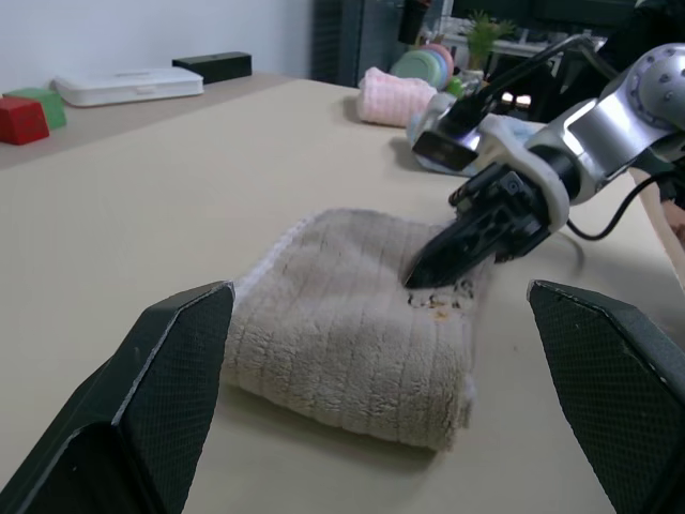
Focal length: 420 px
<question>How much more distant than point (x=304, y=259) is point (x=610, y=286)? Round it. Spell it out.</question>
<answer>three inches</answer>
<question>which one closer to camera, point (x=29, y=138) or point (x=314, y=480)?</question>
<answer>point (x=314, y=480)</answer>
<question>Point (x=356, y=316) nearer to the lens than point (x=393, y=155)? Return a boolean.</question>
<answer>true</answer>
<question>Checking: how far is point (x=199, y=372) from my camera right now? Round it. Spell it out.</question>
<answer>three inches</answer>
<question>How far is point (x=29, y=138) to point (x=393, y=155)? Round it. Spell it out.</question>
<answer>sixteen inches</answer>
